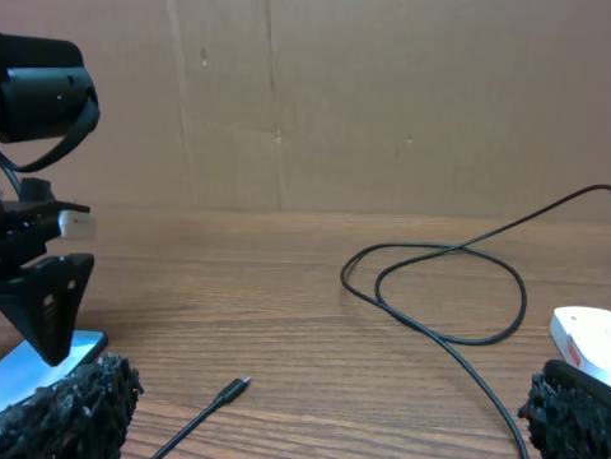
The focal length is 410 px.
pixel of the brown wall:
(419, 103)
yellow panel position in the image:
can't see any yellow panel
